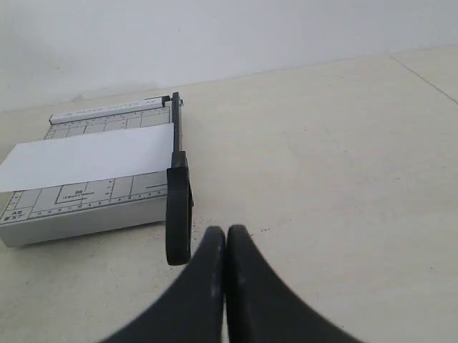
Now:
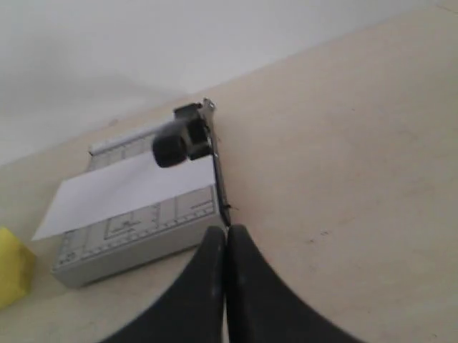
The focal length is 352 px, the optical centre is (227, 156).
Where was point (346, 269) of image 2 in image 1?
[276, 260]
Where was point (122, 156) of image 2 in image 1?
[83, 131]
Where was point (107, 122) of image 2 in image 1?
[71, 97]
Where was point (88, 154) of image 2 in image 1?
[48, 123]
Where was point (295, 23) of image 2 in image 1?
[269, 43]
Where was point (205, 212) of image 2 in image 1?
[159, 193]
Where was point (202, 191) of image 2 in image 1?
[158, 174]
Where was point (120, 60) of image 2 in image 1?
[97, 39]
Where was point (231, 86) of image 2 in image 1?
[201, 87]
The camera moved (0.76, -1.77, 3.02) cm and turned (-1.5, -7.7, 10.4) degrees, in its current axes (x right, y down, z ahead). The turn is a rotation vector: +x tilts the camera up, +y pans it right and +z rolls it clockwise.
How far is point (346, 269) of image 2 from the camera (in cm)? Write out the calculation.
Match in image 1: (276, 260)
Lens distortion: small
With the camera's turn undone = (276, 260) rotated by (1.5, 7.7, -10.4) degrees = (343, 238)
Shift in y = 238 - 269 = -31 px
Pixels from centre = 238 - 156 = 82 px
Depth = (focal length * move down - pixels from centre * move ahead) / shift = (352 * (-1.77) - 82 * 3.02) / (-31) = (-623.04 - 247.64) / (-31) = -870.68 / (-31) = 28.1 cm
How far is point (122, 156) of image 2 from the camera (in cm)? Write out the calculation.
Match in image 1: (83, 131)
Lens distortion: small
With the camera's turn undone = (83, 131) rotated by (1.5, 7.7, -10.4) degrees = (132, 144)
Shift in y = 144 - 156 = -12 px
Pixels from centre = 144 - 156 = -12 px
Depth = (focal length * move down - pixels from centre * move ahead) / shift = (352 * (-1.77) - (-12) * 3.02) / (-12) = (-623.04 - (-36.24)) / (-12) = -586.8 / (-12) = 48.9 cm
